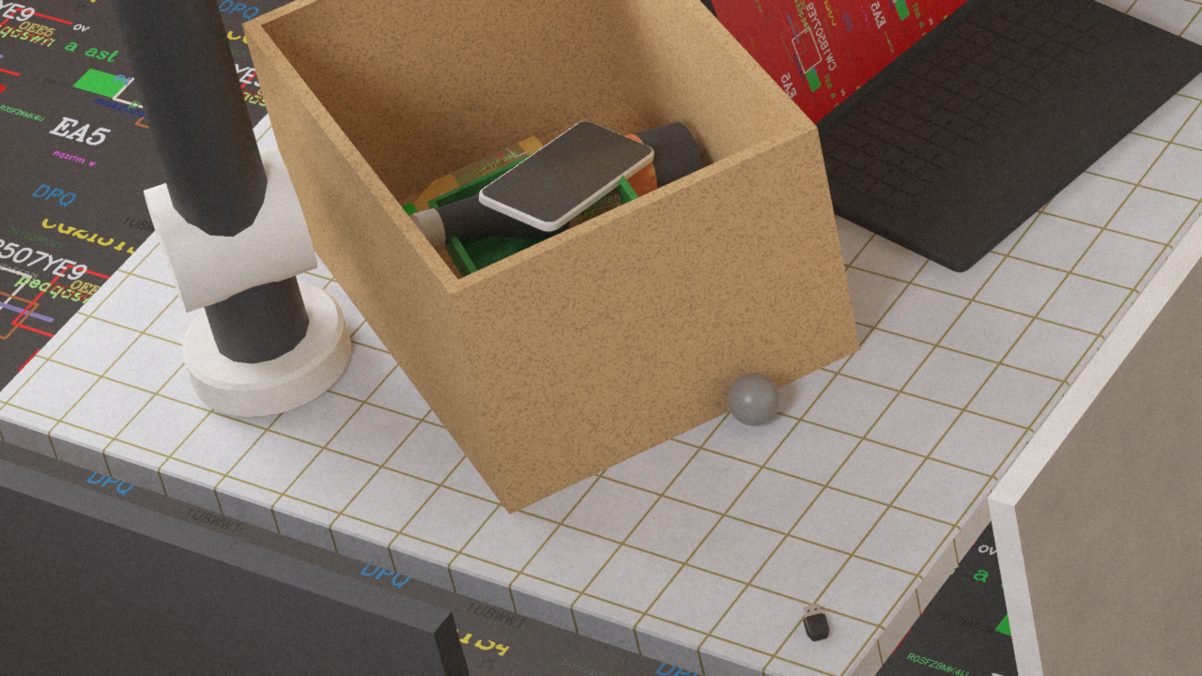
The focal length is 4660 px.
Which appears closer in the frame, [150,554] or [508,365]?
[150,554]

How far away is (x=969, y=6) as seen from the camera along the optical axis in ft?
12.513

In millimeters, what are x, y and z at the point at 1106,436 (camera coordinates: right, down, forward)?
(336, 65, 3100)

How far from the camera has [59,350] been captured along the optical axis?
12.201ft

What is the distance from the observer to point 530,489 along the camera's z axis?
11.398ft

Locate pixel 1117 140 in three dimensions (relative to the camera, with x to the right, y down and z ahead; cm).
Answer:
(40.7, -15.6, 366.9)

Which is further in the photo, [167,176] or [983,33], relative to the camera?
[983,33]

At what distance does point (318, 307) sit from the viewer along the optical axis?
3645 mm

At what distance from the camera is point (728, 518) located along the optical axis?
343.2 centimetres

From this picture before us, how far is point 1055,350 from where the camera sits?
3.505 m

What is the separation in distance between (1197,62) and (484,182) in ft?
1.900

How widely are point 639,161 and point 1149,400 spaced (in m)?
0.595

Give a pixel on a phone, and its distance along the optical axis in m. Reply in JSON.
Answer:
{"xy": [566, 176], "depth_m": 3.571}

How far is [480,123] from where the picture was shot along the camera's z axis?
3.771 meters

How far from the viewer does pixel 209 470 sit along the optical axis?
3.577 m

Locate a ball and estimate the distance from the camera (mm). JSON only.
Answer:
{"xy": [753, 399], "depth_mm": 3475}

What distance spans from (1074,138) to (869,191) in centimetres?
16.7

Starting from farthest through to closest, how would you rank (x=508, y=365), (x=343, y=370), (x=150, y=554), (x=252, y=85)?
(x=252, y=85) → (x=343, y=370) → (x=508, y=365) → (x=150, y=554)

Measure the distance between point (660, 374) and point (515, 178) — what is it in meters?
0.207
